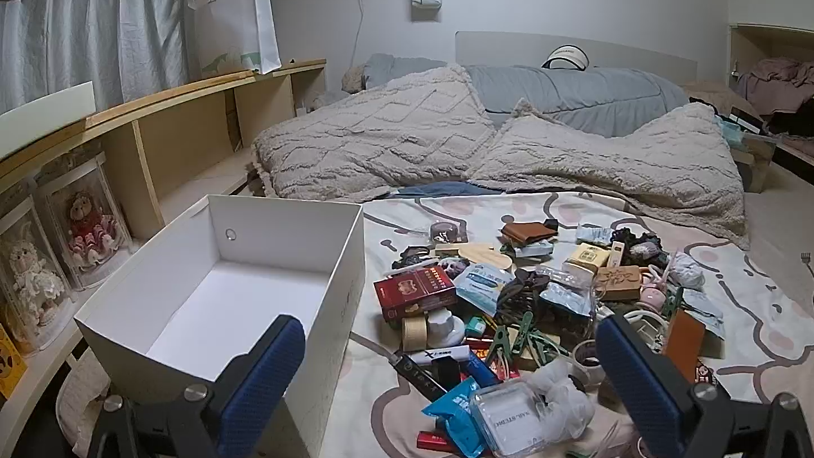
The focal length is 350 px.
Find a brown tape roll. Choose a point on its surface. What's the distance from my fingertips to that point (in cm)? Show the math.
Where the fingertips would meet: at (446, 310), depth ≈ 13.1 cm
Brown tape roll: at (414, 332), depth ≈ 37.2 cm
Forward = object depth − fingertip depth = 37.2 − 13.1 = 24.1 cm
Right of the fingertips ≈ -3.6 cm
Down from the fingertips ≈ 9.0 cm
Total distance = √(forward² + right² + down²) = √(24.1² + (-3.6)² + 9.0²) = 26.0 cm
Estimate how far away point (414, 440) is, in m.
0.268
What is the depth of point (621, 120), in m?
1.009
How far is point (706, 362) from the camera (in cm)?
30.6
